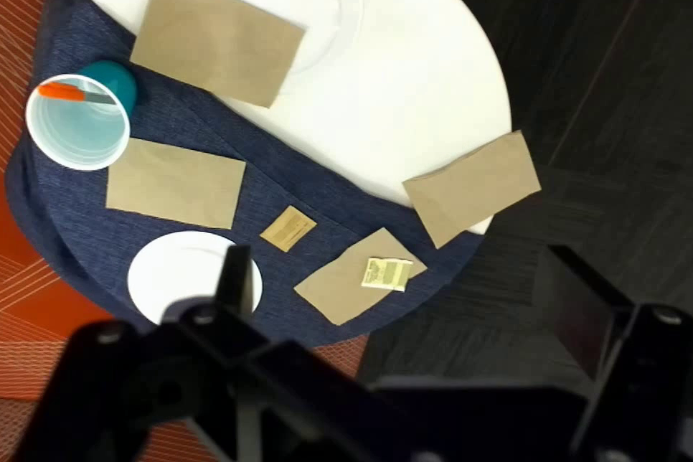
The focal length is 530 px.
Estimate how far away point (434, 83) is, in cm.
62.7
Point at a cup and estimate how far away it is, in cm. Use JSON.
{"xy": [77, 129], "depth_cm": 58.0}
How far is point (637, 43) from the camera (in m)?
1.37
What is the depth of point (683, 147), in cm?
152.5
